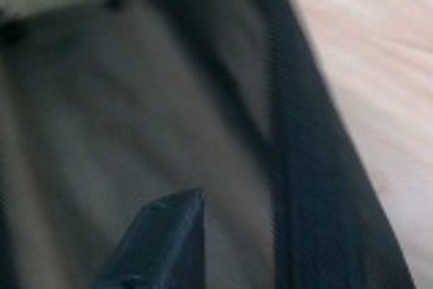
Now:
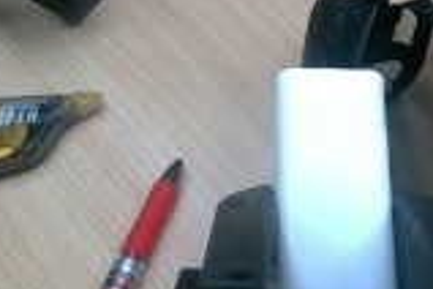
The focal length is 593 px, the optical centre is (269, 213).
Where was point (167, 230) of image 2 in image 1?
out of view
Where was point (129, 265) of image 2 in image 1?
out of view
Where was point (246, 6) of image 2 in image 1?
out of view
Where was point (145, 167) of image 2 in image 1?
out of view
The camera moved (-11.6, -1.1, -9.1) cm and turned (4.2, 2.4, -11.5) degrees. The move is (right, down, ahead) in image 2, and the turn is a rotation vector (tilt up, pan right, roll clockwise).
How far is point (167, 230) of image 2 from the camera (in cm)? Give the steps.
In image 1: out of view, so can't triangulate
Depth by eye ≈ 25.4 cm
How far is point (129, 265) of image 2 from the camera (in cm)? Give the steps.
In image 1: out of view, so can't triangulate
Depth by eye ≈ 23.1 cm
